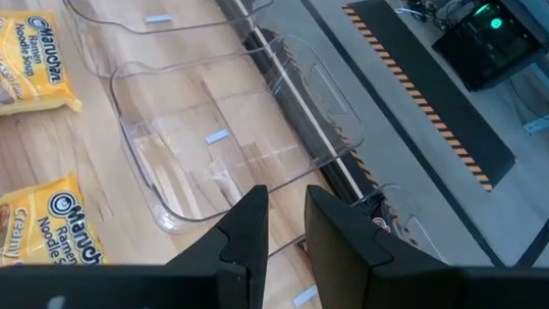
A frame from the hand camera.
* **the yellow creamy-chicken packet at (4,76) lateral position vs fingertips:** 28.0 cm to the left.
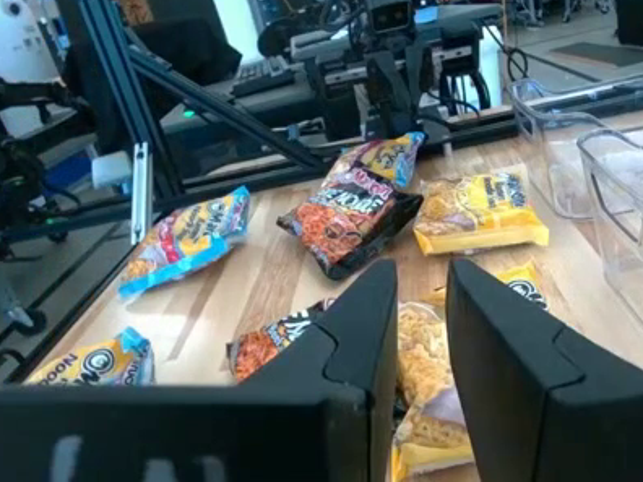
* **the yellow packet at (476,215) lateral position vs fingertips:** 7.3 cm to the right.
